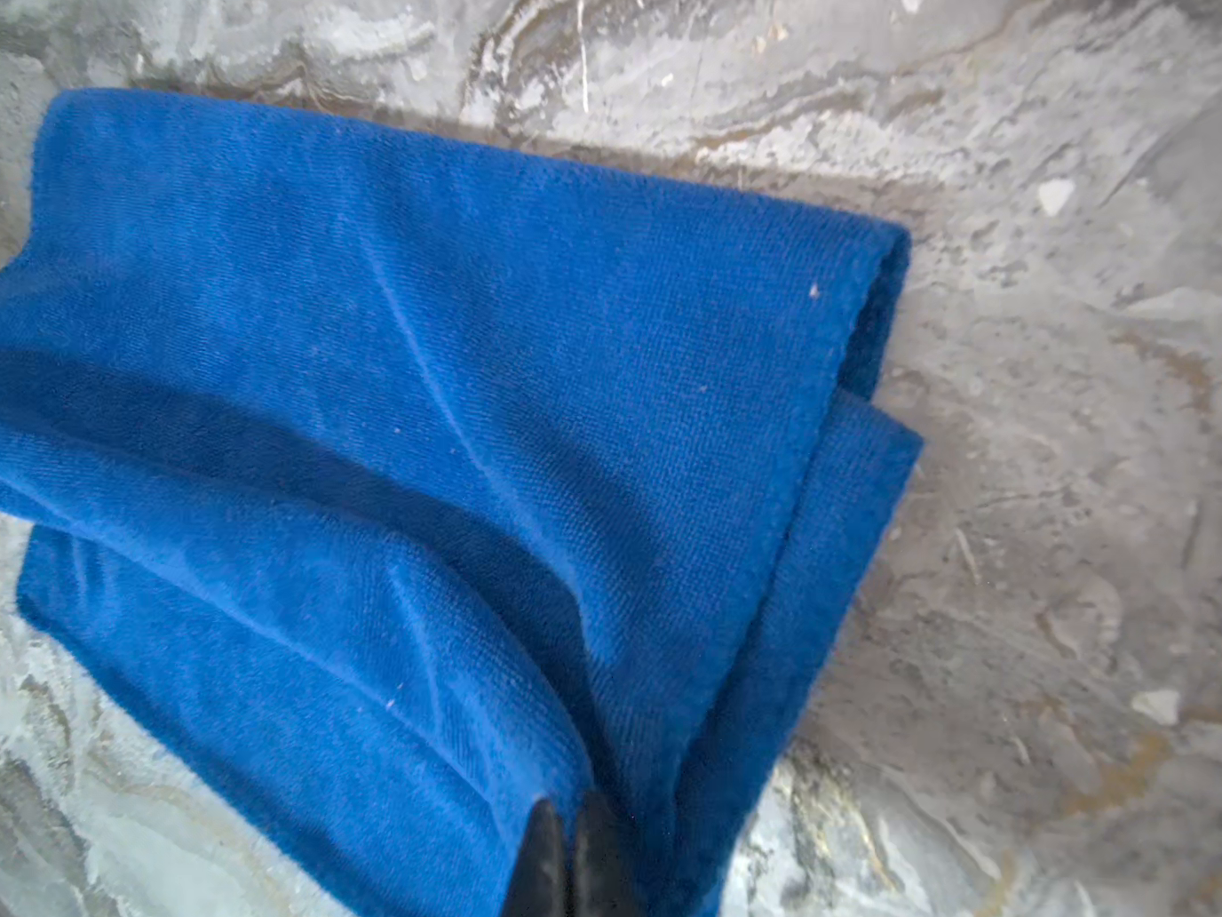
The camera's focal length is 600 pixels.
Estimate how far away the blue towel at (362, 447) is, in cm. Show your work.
Actual span ≈ 19.7 cm
Edges: (287, 852), (421, 134)
Apparent span = √((421 - 287)² + (852 - 134)²) = 730 px
Distance = focal length × actual span / apparent span = 600 × 19.7 / 730 = 16.2 cm
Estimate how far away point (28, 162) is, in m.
0.263
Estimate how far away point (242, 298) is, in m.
0.183
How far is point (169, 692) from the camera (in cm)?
20.7
